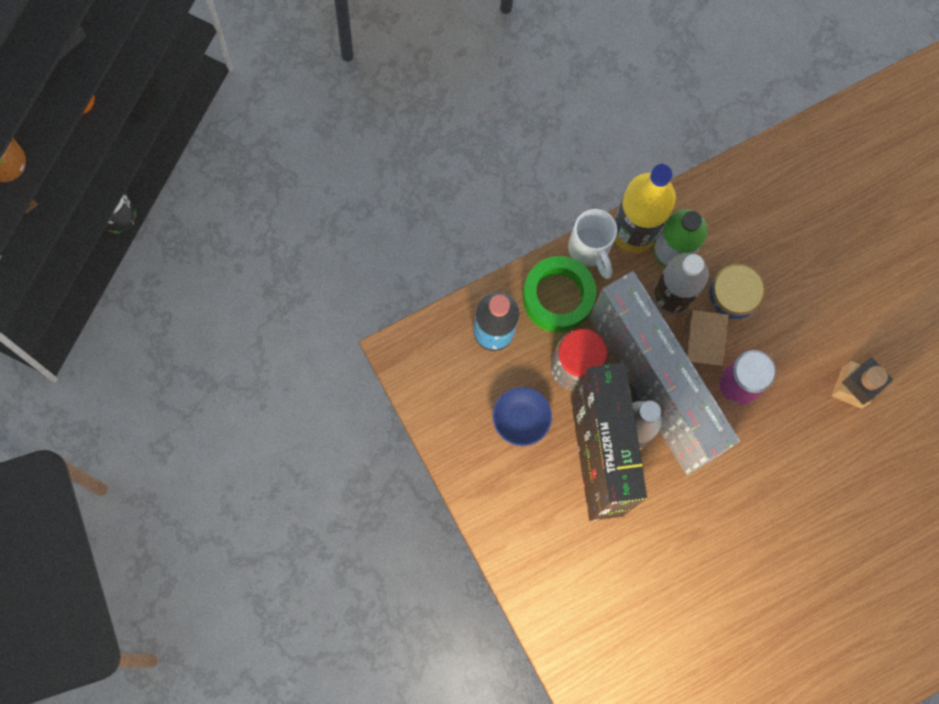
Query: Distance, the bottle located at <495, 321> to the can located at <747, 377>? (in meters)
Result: 0.39
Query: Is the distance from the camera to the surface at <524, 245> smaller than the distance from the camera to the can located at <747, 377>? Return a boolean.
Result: False
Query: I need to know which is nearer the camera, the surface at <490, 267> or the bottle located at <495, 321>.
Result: bottle located at <495, 321>
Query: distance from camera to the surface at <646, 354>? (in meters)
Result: 2.34
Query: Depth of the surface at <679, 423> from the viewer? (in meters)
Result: 2.37
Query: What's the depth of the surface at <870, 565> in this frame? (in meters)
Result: 2.49
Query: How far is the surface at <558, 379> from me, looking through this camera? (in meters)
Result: 2.49
